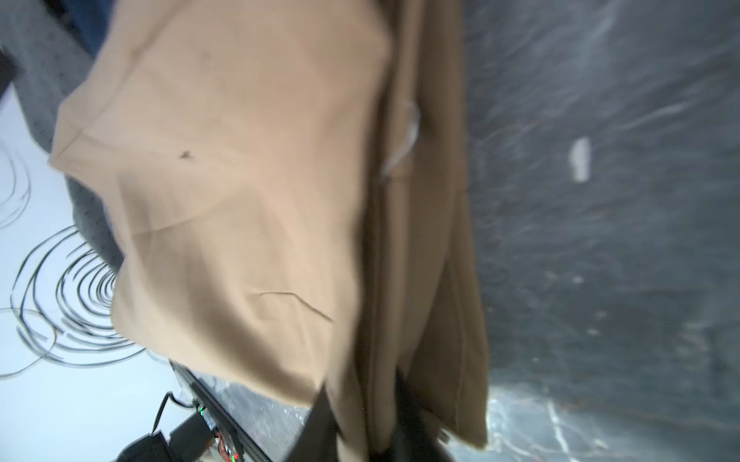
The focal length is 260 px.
> Would you say the spot at pixel (x=195, y=446) sits under 80 centimetres away from the camera?
A. No
B. Yes
B.
> Distance of the spot at pixel (x=108, y=442) from the lens?
A. 234.4 centimetres
B. 62.0 centimetres
C. 31.9 centimetres
D. 120.6 centimetres
B.
> Along the viewing direction, how far away is the spot at pixel (x=549, y=347)?
A. 19.1 centimetres
B. 11.9 centimetres
C. 7.5 centimetres
C.
> Looking at this photo, what's the depth of the spot at pixel (x=463, y=158)?
A. 3.3 centimetres
B. 15.8 centimetres
C. 7.2 centimetres
D. 1.5 centimetres
C.
